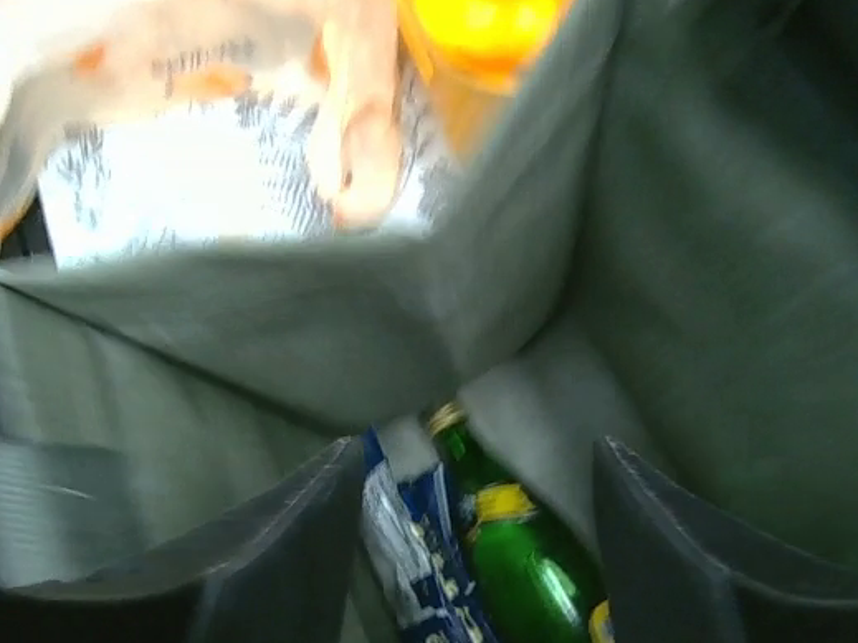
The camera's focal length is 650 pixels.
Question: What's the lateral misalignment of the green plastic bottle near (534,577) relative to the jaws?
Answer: 0.029 m right

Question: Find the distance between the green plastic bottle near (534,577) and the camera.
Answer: 0.357 m

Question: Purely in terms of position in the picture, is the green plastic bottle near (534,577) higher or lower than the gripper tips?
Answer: lower

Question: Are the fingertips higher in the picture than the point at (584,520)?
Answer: yes

